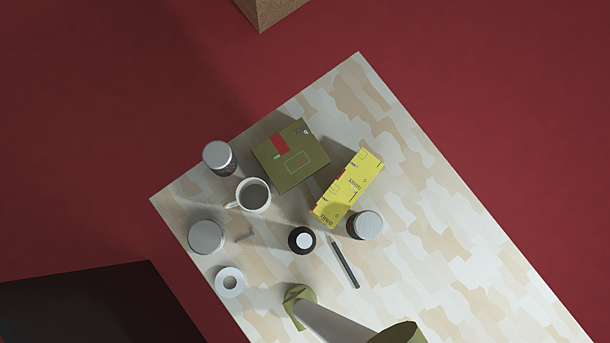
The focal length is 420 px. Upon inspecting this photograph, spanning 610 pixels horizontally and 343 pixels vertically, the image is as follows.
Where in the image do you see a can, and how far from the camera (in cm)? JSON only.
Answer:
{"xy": [205, 237], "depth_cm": 96.7}

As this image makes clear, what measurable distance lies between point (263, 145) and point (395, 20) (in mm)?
1410

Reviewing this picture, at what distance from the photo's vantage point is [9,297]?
86.6cm

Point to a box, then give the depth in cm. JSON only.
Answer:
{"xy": [346, 188], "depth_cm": 96.7}

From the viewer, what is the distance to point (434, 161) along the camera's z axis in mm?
1061

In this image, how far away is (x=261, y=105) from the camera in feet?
6.510

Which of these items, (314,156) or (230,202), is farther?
(314,156)

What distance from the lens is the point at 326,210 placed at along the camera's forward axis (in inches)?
37.66

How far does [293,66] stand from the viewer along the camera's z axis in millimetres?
2024

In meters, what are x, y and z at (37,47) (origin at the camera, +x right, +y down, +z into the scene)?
(-1.268, -0.590, 1.973)

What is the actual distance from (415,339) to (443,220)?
30.44 inches

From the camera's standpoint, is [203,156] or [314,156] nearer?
[203,156]

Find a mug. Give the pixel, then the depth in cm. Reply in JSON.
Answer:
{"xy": [251, 196], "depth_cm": 101.9}

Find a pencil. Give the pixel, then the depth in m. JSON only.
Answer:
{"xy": [344, 263], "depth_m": 0.999}

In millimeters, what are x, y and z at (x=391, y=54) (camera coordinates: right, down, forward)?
(427, -579, 2061)

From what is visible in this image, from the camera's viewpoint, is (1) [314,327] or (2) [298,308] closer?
(1) [314,327]

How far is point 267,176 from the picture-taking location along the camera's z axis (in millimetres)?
1006

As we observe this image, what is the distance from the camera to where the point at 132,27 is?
2.013 m

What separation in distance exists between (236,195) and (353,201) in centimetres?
26.8

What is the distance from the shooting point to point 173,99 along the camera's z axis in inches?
77.44

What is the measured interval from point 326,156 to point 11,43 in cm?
182.6
